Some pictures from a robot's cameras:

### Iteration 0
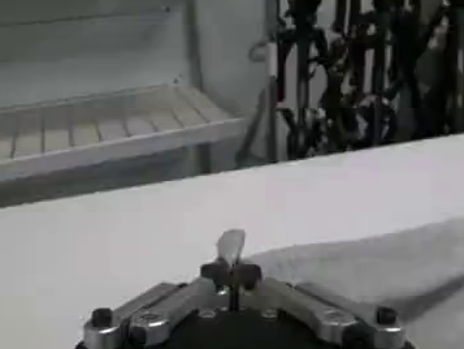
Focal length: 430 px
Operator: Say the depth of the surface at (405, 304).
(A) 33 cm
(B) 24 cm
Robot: A
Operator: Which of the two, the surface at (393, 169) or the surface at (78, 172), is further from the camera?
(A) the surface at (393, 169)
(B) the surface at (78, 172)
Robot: B
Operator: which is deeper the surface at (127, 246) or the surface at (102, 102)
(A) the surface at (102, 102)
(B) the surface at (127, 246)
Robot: A

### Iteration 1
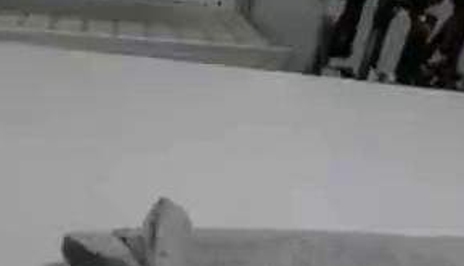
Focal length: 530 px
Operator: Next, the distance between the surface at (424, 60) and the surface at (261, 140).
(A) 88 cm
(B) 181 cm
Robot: A
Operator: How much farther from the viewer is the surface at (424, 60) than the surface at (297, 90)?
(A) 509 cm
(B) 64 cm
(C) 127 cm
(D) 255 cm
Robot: B
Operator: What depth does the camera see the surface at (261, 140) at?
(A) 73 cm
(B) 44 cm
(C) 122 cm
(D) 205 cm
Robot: B
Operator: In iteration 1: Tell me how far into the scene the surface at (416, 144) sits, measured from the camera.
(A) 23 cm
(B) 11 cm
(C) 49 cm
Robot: C
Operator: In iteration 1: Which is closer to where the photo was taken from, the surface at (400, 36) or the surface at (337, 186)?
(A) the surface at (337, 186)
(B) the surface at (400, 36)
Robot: A
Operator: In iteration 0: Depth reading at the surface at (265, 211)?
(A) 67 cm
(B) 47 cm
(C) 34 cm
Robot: B
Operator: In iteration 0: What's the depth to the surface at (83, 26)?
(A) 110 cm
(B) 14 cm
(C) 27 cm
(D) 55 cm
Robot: A
